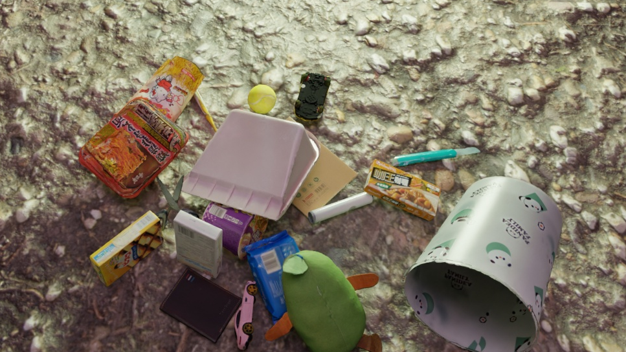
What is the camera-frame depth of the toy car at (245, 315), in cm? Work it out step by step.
Opposite edges: (248, 280), (242, 350)
True size across the line of sight ~ 12.5 cm
Apparent size = sqrt((248 - 242)**2 + (350 - 280)**2) = 70 px
Focal length ~ 590 px
Distance from the camera = focal length * true size / apparent size = 590 * 12.5 / 70 = 105.4 cm
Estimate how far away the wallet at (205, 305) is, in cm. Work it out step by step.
Opposite edges: (172, 288), (229, 322)
True size across the line of sight ~ 12.1 cm
Apparent size = sqrt((229 - 172)**2 + (322 - 288)**2) = 66 px
Distance from the camera = focal length * true size / apparent size = 590 * 12.1 / 66 = 108.2 cm
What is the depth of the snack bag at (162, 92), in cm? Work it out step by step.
Opposite edges: (129, 101), (203, 76)
True size across the line of sight ~ 17.7 cm
Apparent size = sqrt((203 - 129)**2 + (101 - 76)**2) = 78 px
Distance from the camera = focal length * true size / apparent size = 590 * 17.7 / 78 = 133.9 cm
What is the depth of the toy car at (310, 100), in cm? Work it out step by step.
Opposite edges: (317, 73), (305, 121)
True size across the line of sight ~ 11.5 cm
Apparent size = sqrt((317 - 305)**2 + (121 - 73)**2) = 49 px
Distance from the camera = focal length * true size / apparent size = 590 * 11.5 / 49 = 138.5 cm
